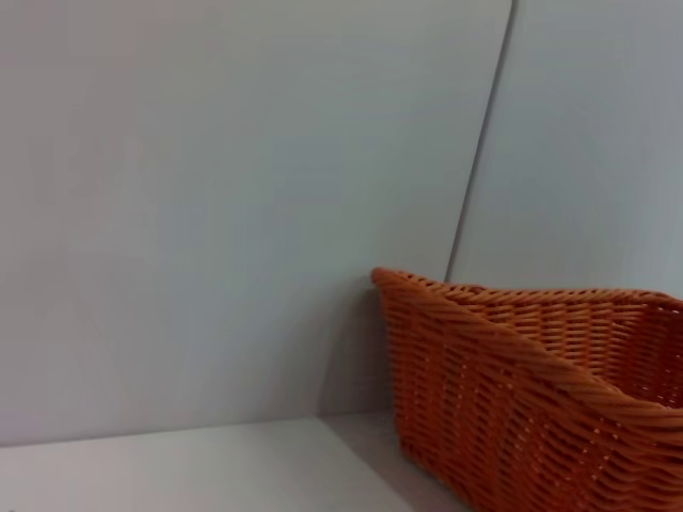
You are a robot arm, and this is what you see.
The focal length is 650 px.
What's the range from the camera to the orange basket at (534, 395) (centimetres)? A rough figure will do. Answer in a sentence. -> The orange basket at (534, 395) has a depth from the camera of 27 centimeters.
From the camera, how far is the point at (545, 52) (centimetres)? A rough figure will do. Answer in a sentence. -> As far as I can tell, the point at (545, 52) is 39 centimeters from the camera.
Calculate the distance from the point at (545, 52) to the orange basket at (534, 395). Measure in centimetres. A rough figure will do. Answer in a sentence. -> The 3D distance between the point at (545, 52) and the orange basket at (534, 395) comes to 22 centimeters.
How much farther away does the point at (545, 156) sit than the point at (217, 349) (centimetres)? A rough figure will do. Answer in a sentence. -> Along the viewing axis, the point at (545, 156) lies beyond the point at (217, 349) by 7 centimeters.
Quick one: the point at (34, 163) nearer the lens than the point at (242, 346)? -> yes
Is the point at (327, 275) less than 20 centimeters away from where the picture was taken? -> no
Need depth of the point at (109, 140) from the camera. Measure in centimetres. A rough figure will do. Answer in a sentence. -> The camera sees the point at (109, 140) at a depth of 29 centimeters.
